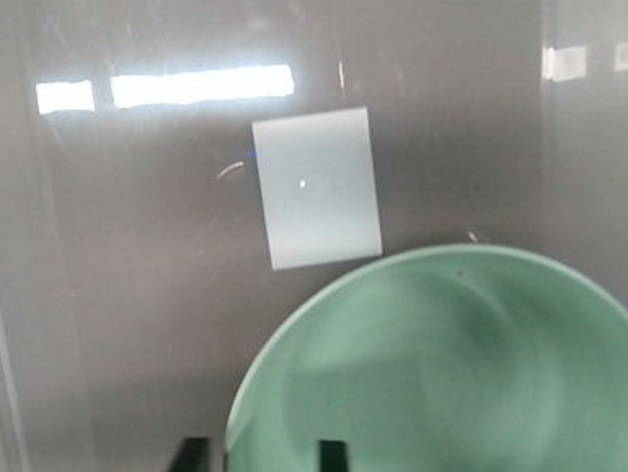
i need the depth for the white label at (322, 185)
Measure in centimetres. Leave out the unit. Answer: 19.7
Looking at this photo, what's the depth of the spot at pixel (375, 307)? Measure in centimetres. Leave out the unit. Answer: 20.4
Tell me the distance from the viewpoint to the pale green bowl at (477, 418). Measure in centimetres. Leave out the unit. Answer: 21.3
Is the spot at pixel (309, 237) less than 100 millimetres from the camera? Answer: no
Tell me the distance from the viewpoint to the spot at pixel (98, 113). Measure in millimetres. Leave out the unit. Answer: 189
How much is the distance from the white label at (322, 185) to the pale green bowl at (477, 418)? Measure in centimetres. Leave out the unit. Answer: 9.5
